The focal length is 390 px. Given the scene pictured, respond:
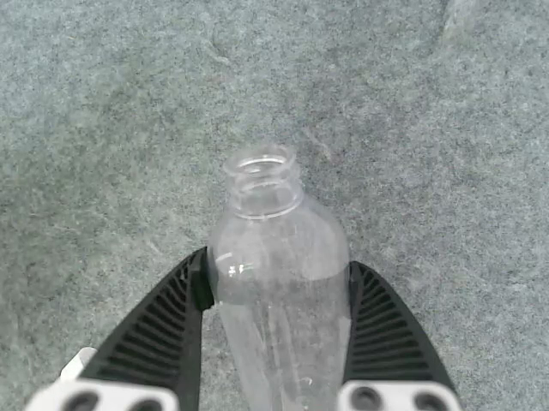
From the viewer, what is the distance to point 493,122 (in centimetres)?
25.5

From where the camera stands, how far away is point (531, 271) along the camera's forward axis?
9.36 inches

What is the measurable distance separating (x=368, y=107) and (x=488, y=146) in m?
0.08

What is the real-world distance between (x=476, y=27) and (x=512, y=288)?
176 mm

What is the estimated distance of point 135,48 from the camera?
0.913 ft

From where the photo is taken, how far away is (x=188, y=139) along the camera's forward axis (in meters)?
0.26

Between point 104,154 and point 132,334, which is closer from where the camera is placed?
point 132,334

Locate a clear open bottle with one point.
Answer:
(277, 256)

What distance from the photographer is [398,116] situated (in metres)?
0.26

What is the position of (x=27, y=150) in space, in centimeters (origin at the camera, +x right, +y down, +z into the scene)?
(-17.8, -3.9, 27.0)

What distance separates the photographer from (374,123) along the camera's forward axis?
0.26 meters

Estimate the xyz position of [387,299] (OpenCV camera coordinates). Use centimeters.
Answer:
(3.0, 2.7, 11.0)

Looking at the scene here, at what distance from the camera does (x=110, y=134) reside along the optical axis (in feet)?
0.88

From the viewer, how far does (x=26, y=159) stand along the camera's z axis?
269 mm

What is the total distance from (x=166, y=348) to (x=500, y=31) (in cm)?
29.1

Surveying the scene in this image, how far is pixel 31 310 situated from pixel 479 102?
1.065 ft

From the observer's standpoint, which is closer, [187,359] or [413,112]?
[187,359]
